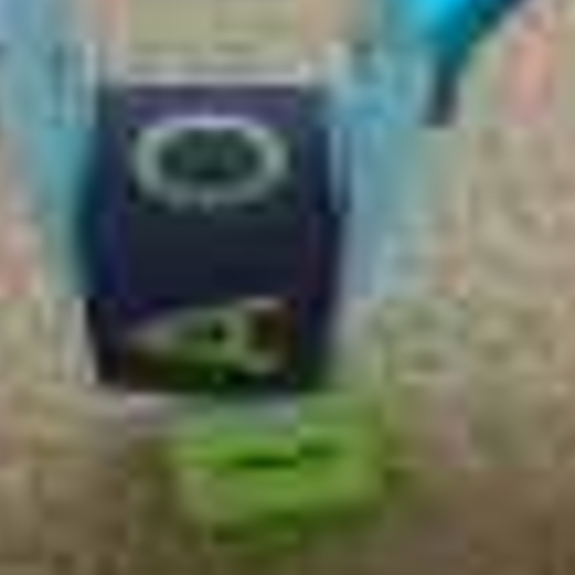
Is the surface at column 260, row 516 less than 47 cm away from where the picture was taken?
yes

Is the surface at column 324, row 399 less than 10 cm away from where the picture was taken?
no

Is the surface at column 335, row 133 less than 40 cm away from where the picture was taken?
yes

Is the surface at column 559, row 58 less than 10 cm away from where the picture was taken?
no

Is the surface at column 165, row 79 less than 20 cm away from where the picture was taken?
no

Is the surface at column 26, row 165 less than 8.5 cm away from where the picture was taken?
no

